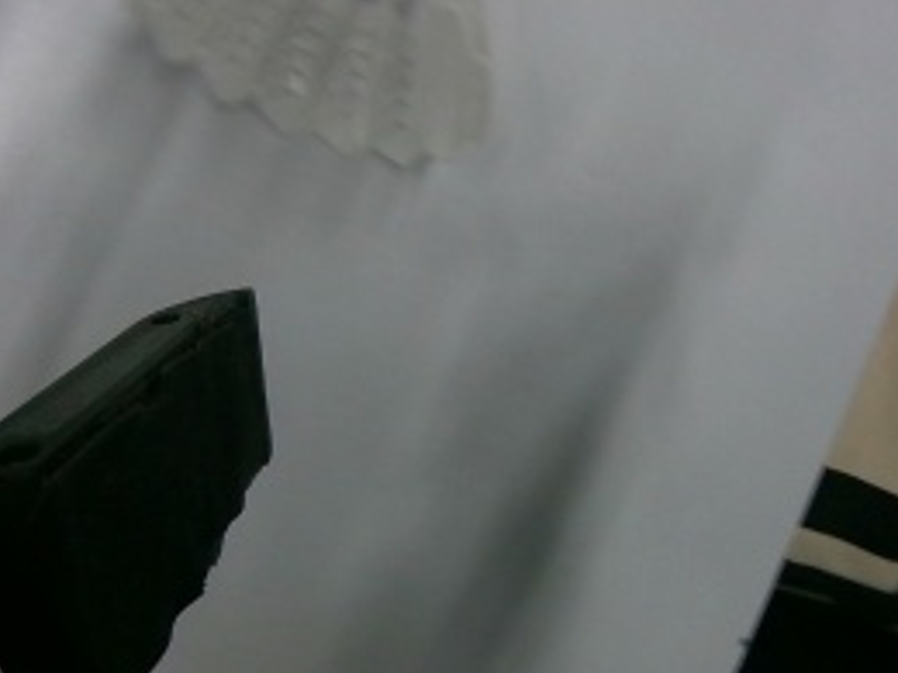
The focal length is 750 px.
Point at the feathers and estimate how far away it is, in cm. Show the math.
Pixel: (316, 1)
Opposite edges: (143, 25), (485, 25)
Size in pixels = 485 - 143 = 342 px
Actual size ≈ 6.8 cm
Distance = focal length · actual size / size in pixels = 750 · 6.8 / 342 = 14.9 cm
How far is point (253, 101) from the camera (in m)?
0.150
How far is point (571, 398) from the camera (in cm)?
15.9
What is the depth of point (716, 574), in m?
0.164
